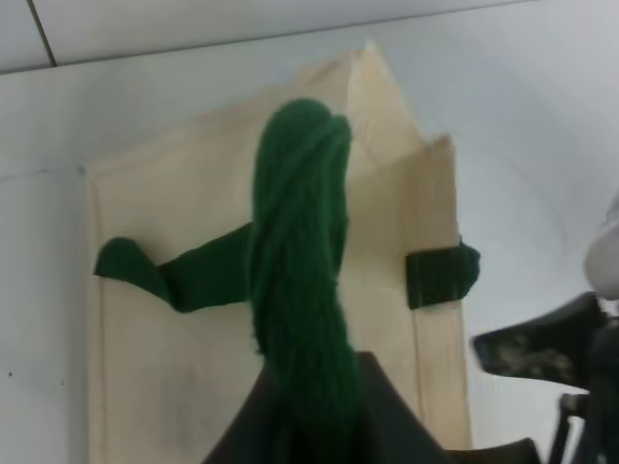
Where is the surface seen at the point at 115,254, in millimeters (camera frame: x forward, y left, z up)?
(404, 120, -14)

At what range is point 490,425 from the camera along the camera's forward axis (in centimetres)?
44.5

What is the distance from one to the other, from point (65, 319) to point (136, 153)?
0.389 feet

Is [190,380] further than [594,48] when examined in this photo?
No

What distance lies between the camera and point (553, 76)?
52.0 centimetres

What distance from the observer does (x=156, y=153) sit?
1.449ft

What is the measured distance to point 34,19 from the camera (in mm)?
415

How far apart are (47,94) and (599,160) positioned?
40.7 centimetres

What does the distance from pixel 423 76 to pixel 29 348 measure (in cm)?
33.7

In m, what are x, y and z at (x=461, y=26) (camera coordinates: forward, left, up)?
(0.516, -0.118, 0.160)

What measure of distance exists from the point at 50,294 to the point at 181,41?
20.1cm

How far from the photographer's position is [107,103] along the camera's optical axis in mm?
454

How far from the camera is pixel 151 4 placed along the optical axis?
0.431 m

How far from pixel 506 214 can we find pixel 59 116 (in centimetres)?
32.4

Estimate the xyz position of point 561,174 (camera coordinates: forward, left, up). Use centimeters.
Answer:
(50.2, -19.1, 4.3)

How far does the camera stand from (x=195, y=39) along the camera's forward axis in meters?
0.479

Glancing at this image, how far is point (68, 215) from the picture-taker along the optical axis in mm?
433

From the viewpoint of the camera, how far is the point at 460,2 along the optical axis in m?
0.518

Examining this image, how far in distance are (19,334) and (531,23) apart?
1.447 ft
